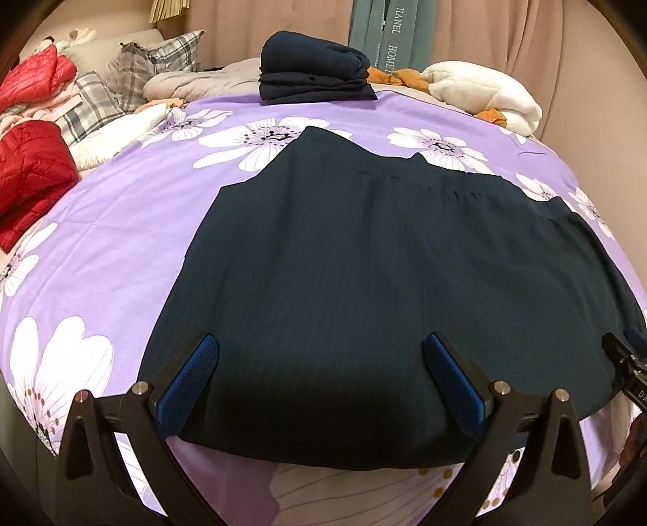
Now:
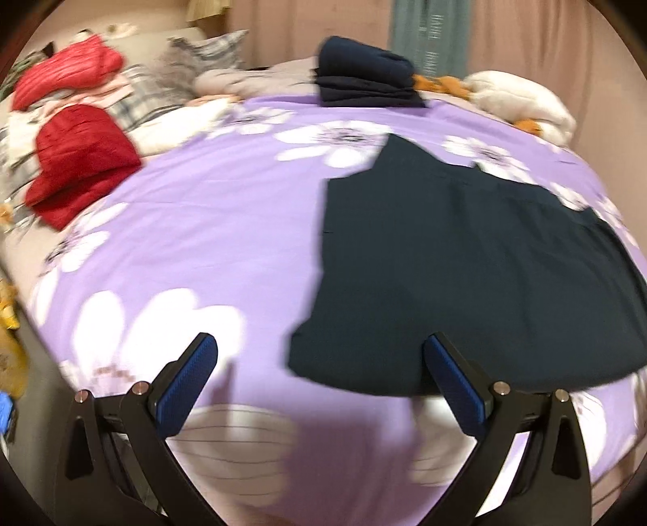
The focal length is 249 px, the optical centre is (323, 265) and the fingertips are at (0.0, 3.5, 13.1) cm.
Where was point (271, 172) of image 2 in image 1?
[183, 182]
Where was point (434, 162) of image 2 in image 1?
[361, 155]
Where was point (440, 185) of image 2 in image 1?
[364, 180]
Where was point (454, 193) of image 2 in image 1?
[381, 189]
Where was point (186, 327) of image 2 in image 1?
[74, 357]
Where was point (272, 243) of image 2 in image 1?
[154, 266]
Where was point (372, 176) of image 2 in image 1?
[271, 177]
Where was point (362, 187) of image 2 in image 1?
[256, 191]
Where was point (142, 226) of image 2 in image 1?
[63, 249]
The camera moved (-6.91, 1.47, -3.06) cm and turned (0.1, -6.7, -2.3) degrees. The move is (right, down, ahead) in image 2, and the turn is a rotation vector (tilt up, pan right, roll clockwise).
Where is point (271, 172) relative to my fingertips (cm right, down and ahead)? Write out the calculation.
Same point in image 1: (183, 182)
Lens distortion: too large to triangulate
Estimated depth ~ 30.0 cm
Right of the camera ~ -6.7 cm
Down from the camera ~ -12.0 cm
Offset = (right, down, depth) - fingertips = (-6.7, -12.0, 30.0) - (0.0, 3.5, 13.1) = (-6.7, -15.5, 16.9) cm
Would the fingertips close on that exact spot? no
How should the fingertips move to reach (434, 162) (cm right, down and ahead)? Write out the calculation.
Same point in image 1: (361, 155)
Lens distortion: too large to triangulate
Estimated depth ~ 27.5 cm
Right of the camera ~ 14.0 cm
Down from the camera ~ -13.1 cm
Offset = (right, down, depth) - fingertips = (14.0, -13.1, 27.5) - (0.0, 3.5, 13.1) = (14.0, -16.6, 14.4) cm
Would the fingertips close on that exact spot? no
